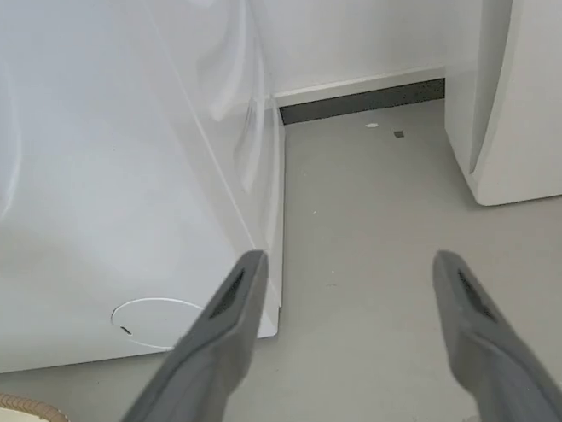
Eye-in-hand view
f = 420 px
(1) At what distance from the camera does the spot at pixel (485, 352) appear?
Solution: 7.7 centimetres.
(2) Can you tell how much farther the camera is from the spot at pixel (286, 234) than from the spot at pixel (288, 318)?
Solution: 12.0 centimetres.
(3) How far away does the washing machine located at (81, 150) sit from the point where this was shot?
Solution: 32.5 centimetres.
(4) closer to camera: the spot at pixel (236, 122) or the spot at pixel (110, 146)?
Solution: The spot at pixel (110, 146).
